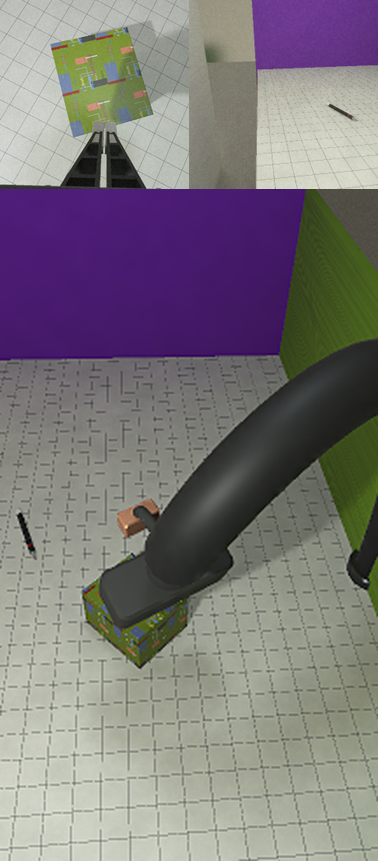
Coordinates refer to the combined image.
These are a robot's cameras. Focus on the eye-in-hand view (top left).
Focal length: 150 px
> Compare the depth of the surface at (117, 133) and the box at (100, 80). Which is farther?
the surface at (117, 133)
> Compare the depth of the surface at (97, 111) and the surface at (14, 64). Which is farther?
the surface at (14, 64)
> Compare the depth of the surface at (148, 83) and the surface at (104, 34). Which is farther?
the surface at (148, 83)
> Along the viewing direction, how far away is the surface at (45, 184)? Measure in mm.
249 mm
